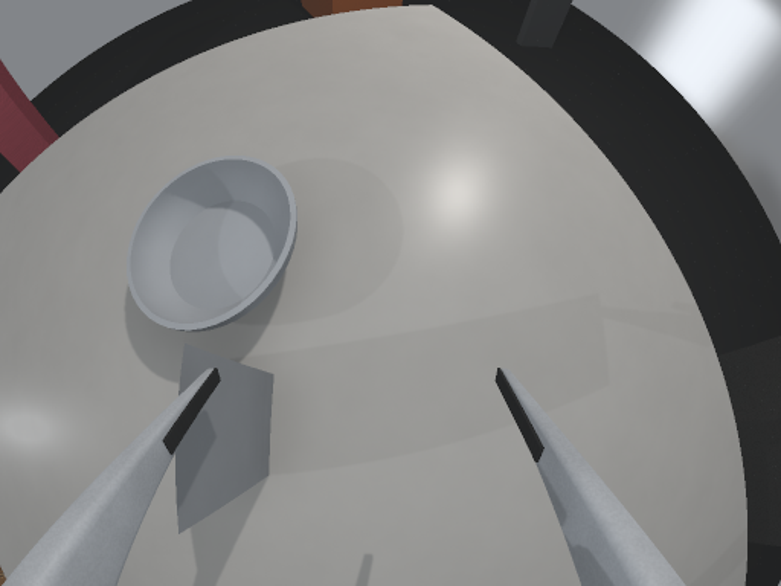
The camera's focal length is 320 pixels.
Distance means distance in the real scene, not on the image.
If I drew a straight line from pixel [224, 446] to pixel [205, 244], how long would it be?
Approx. 0.176 meters.

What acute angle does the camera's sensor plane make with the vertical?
Approx. 70°.

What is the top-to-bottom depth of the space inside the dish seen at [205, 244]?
Approx. 0.034 meters.

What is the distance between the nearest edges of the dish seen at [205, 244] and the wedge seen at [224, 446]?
Approx. 0.020 meters.

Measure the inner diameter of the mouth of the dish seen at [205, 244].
Approx. 0.139 meters.

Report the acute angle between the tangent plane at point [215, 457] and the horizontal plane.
Approx. 90°.

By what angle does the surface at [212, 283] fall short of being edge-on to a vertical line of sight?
Approx. 90°.

